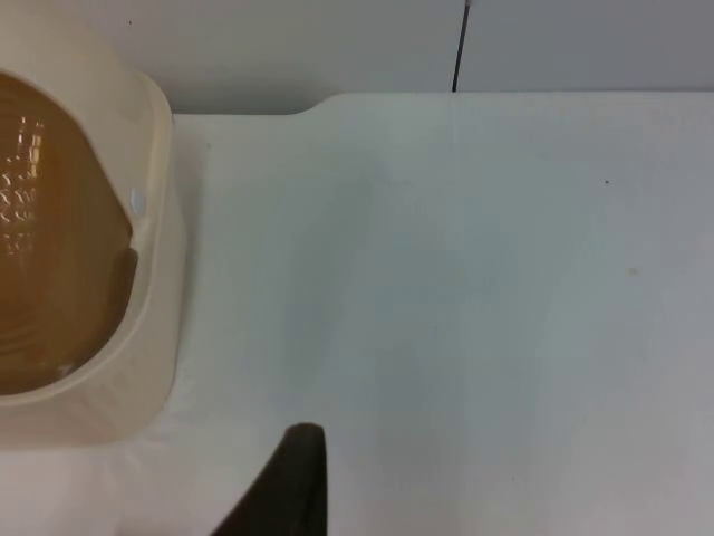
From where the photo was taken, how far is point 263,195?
0.61 metres

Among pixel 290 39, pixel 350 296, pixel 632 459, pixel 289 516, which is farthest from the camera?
pixel 290 39

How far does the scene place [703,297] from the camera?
1.815 ft

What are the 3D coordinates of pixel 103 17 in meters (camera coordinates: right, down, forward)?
(-0.218, -0.234, 0.593)

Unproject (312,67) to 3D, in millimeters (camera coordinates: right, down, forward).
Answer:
(-41, -209, 647)

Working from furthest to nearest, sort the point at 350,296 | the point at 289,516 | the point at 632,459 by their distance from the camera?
the point at 350,296 > the point at 632,459 > the point at 289,516

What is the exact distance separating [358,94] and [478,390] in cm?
32.7

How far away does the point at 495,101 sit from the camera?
26.40 inches

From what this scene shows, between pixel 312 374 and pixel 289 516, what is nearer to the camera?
pixel 289 516

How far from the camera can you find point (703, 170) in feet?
2.05

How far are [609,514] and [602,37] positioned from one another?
0.41 m

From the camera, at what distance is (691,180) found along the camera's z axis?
0.62m

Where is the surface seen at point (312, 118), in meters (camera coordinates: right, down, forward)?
(-0.042, -0.164, 0.660)

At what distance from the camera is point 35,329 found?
356mm

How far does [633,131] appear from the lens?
25.53 inches

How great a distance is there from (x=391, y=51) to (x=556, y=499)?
0.41 metres

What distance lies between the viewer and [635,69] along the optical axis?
0.66 meters

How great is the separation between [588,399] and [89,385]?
347 millimetres

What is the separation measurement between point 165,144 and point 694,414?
0.42 m

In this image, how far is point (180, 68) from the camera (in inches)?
25.44

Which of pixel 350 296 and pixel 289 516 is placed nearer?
pixel 289 516

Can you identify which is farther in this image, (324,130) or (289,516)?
(324,130)

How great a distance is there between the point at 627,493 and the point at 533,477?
2.51 inches
